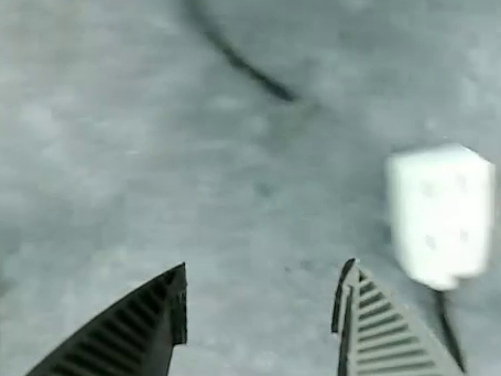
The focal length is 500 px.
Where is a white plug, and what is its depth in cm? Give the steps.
Location: (438, 180)
Endpoints: (391, 222), (493, 214)
Apparent size = sqrt((493 - 391)^2 + (222 - 214)^2) = 102 px
True size: about 3.9 cm
Depth = focal length * true size / apparent size = 500 * 3.9 / 102 = 19.1 cm
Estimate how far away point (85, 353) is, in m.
0.096
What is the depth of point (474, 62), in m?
0.178
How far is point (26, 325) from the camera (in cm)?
22.9
